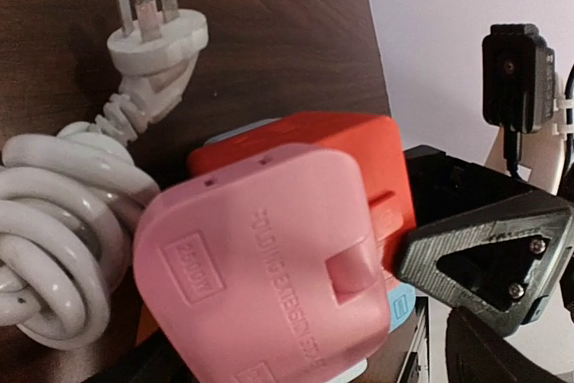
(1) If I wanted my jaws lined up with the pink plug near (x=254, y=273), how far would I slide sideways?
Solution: left: 1.4 centimeters
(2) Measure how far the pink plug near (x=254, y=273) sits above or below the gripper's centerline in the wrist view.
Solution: up: 4.0 centimeters
